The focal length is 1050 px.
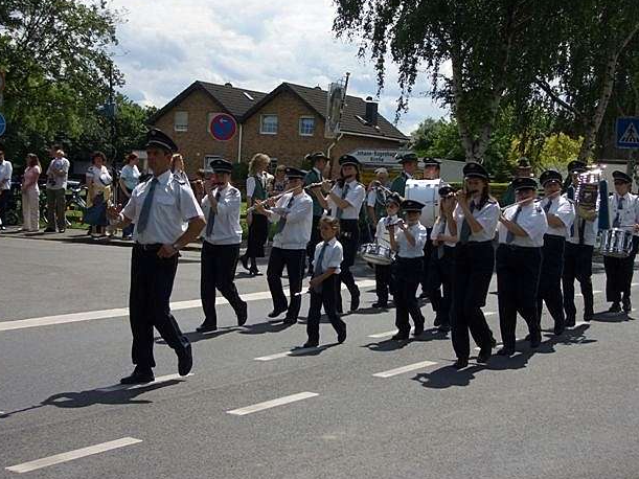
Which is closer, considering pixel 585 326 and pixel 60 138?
pixel 585 326

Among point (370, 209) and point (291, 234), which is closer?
point (291, 234)

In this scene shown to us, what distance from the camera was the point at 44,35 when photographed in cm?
3576

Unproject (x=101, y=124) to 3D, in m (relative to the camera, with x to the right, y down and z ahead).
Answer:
(-10.09, -5.31, 48.79)

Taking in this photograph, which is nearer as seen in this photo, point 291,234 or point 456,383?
point 456,383

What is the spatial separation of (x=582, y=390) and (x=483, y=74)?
722 inches

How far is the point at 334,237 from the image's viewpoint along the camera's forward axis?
11.2 meters

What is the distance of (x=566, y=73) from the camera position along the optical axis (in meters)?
30.2

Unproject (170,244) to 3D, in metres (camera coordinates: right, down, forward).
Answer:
(-1.22, 0.04, 8.62)

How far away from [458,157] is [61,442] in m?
63.2

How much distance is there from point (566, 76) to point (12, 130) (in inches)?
1232

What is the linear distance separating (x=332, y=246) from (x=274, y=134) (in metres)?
56.3

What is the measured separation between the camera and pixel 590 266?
44.3 feet

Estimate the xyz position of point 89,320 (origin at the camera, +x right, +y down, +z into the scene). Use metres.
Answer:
(-2.69, 0.95, 12.30)

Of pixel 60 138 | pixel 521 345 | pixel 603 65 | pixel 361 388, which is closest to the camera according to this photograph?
pixel 361 388

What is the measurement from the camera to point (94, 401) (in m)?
8.20

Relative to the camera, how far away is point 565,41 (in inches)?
1057

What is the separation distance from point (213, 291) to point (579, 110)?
23467 mm

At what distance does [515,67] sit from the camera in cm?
2636

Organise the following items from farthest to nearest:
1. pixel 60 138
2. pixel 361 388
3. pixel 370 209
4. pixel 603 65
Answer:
pixel 60 138 > pixel 603 65 > pixel 370 209 > pixel 361 388

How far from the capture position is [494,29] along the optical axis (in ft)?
84.9

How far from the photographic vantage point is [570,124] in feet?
114

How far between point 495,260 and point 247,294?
5542 mm
